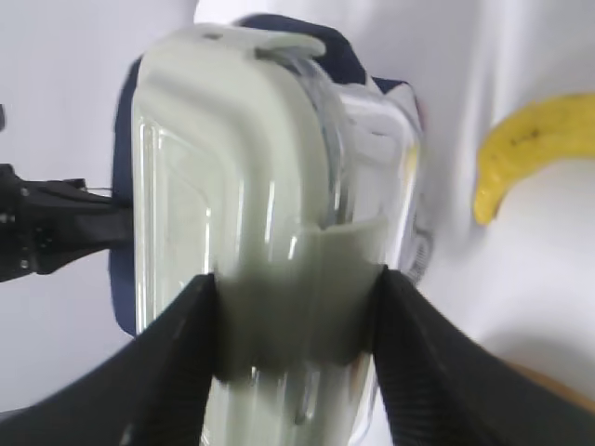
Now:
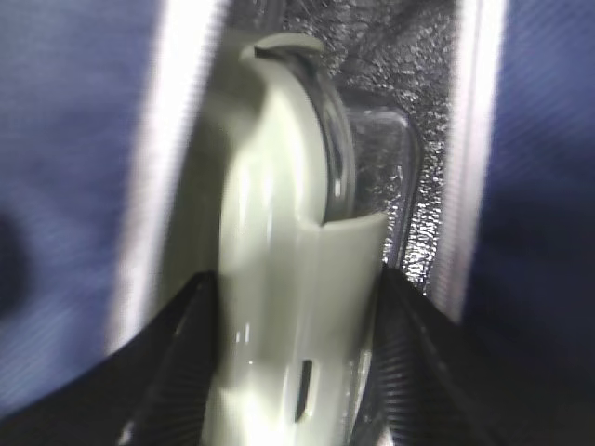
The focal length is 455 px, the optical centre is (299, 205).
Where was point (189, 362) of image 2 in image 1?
on the gripper
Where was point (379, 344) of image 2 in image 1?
on the gripper
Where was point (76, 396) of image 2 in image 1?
on the gripper
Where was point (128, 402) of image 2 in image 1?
on the gripper
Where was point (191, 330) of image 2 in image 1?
on the gripper
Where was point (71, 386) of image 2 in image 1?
on the gripper
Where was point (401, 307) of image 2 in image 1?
on the gripper
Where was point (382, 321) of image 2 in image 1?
on the gripper
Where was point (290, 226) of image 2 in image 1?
moved
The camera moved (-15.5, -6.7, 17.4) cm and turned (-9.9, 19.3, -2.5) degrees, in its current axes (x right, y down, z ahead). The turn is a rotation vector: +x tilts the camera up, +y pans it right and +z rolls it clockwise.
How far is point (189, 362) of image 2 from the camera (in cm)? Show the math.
Same point in image 1: it moves with the camera, so can't triangulate
Estimated depth ≈ 8.6 cm
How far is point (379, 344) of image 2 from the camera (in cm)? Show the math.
Same point in image 1: it moves with the camera, so can't triangulate
Estimated depth ≈ 10.7 cm
